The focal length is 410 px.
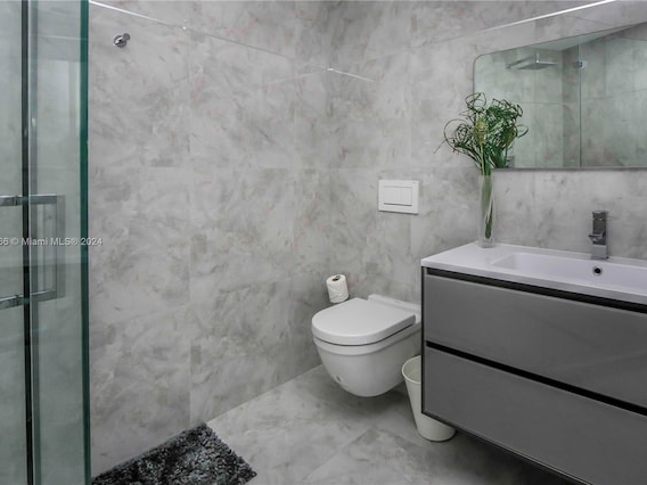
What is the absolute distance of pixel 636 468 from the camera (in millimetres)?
1101

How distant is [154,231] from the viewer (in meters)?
1.67

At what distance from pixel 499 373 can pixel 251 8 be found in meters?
1.87

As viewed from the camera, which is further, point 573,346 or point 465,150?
point 465,150

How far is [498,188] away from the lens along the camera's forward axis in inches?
70.5

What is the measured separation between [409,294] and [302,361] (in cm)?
74

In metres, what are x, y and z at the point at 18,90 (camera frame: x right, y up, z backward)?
(-0.60, 0.30, -0.81)

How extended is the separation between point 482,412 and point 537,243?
0.74m

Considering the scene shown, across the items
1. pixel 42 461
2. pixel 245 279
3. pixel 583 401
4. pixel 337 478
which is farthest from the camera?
pixel 245 279

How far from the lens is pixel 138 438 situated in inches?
66.1

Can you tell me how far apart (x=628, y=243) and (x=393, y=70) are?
1.30 m

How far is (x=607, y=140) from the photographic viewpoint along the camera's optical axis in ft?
4.97

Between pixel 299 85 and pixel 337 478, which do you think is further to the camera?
pixel 299 85

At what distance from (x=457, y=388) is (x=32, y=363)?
4.10 ft

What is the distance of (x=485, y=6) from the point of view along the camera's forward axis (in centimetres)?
178

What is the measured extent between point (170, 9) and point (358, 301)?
155cm

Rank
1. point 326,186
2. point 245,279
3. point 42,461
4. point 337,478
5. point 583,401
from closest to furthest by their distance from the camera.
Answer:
point 42,461, point 583,401, point 337,478, point 245,279, point 326,186

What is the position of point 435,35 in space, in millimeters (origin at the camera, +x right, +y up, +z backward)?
(527, 971, -1941)

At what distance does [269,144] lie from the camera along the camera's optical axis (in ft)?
6.83

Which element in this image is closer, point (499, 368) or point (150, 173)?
point (499, 368)

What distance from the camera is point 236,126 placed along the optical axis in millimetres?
1923

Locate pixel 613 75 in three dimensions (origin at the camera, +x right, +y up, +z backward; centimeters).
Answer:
(104, 60, -149)

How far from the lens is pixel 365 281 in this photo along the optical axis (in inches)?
92.3
